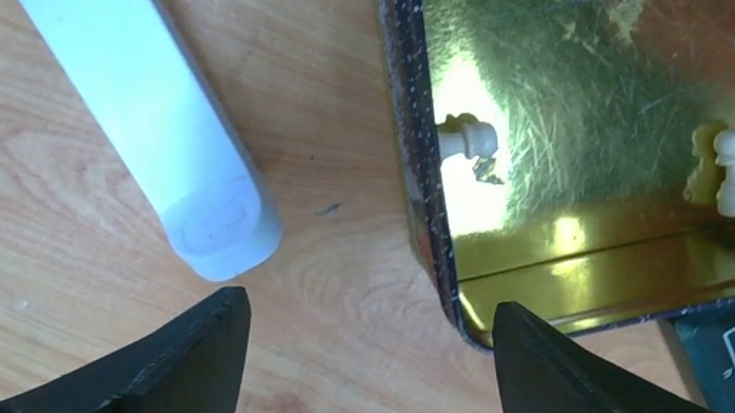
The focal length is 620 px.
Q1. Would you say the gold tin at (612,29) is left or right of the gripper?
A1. right

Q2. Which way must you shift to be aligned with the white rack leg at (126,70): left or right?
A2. left

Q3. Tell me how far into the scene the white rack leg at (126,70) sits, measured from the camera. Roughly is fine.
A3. about 16 cm

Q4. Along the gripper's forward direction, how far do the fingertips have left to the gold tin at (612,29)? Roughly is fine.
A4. about 9 cm

